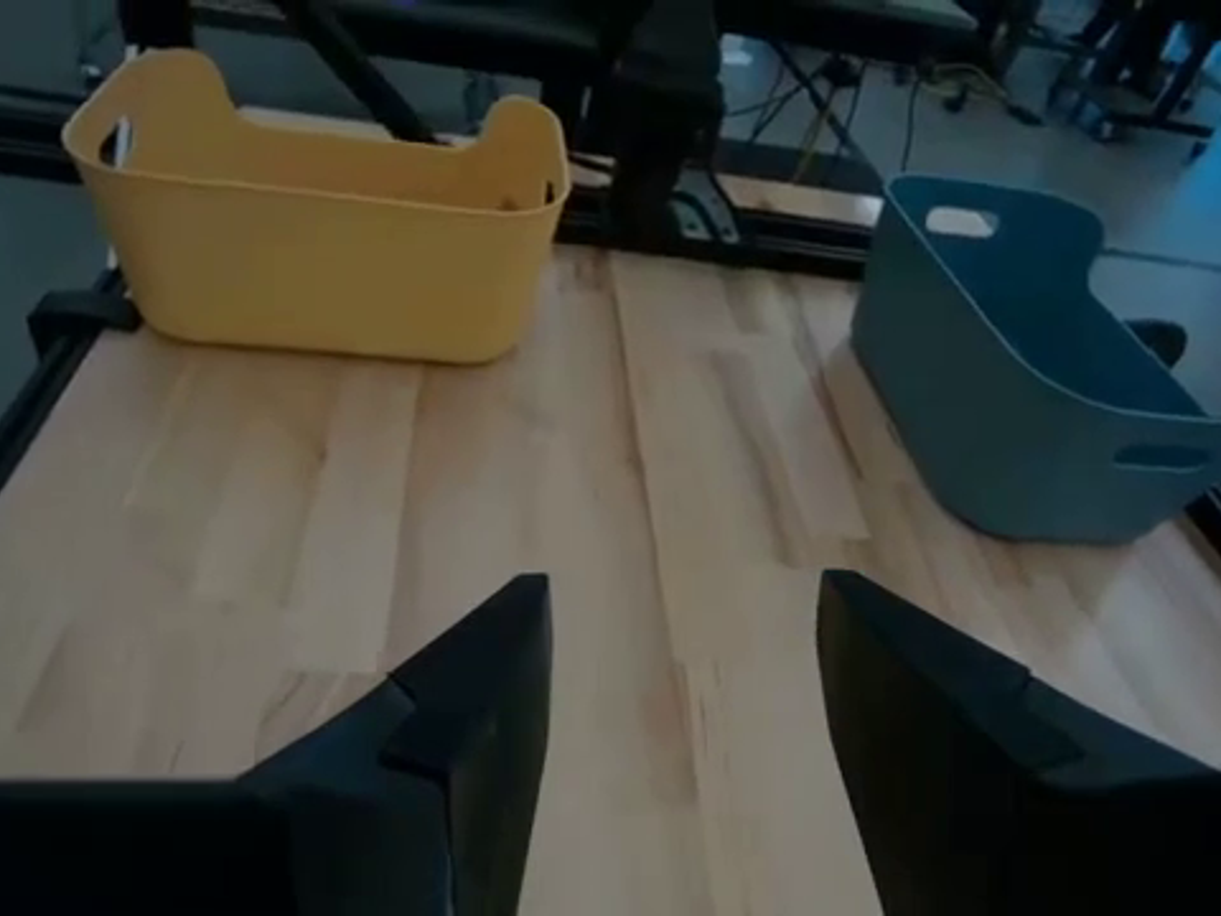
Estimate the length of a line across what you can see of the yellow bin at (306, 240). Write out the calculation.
Physical size ≈ 24.9 cm
Opposite edges: (85, 181), (551, 247)
Size in the image = √((551 - 85)² + (247 - 181)²) = 471 px
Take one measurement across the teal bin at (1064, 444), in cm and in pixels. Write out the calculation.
Physical size ≈ 25.6 cm
Opposite edges: (876, 235), (1184, 506)
Size in the image = √((1184 - 876)² + (506 - 235)²) = 410 px
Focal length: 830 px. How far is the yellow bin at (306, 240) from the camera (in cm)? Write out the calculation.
Depth = focal length · physical size / size in the image = 830 · 24.9 / 471 = 43.9 cm
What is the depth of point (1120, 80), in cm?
434.5
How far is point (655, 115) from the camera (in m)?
0.622
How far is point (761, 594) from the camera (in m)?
0.446
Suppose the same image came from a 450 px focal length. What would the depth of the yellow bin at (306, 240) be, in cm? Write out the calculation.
Depth = focal length · physical size / size in the image = 450 · 24.9 / 471 = 23.8 cm
